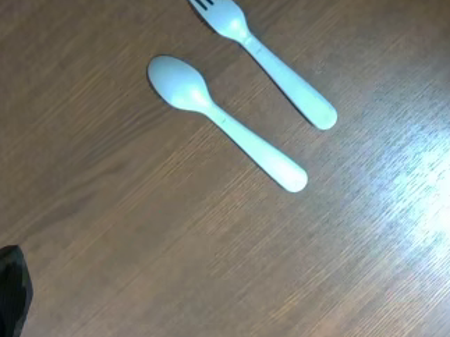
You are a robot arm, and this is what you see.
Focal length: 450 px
How much does the wrist need to advance for the fingertips to be even with the white spoon located at (177, 81) (inches)? Just the number. -> 10.1
Which direction and how far sideways to align the fingertips with the white spoon located at (177, 81) (inches)? Just the number. Positive means right. -> -2.2
Determine whether the fork located at (212, 3) is within 7.5 inches of the end-effector fingertips. -> No.
